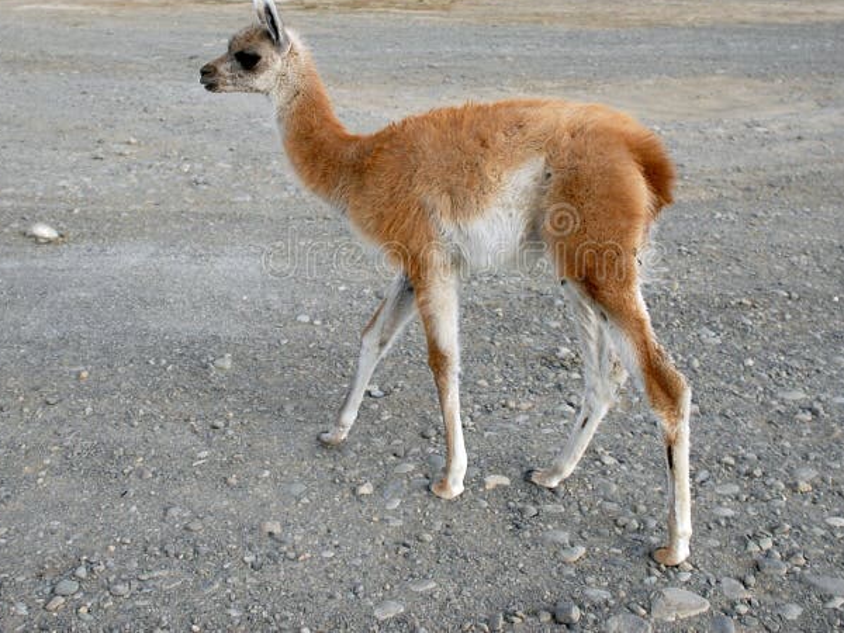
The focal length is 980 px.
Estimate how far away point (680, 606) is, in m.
4.00
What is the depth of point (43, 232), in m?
7.90
